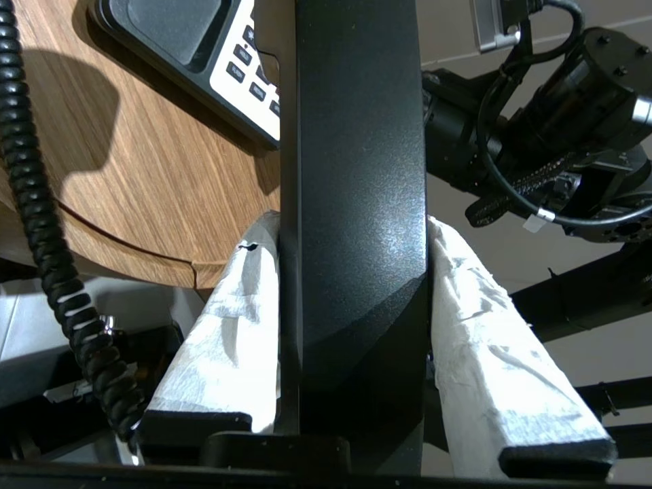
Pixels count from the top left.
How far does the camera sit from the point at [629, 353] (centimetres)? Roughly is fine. It's about 81 centimetres away.
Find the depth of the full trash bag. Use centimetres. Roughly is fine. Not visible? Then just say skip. skip
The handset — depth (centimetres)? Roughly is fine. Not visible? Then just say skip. I'd estimate 10 centimetres.
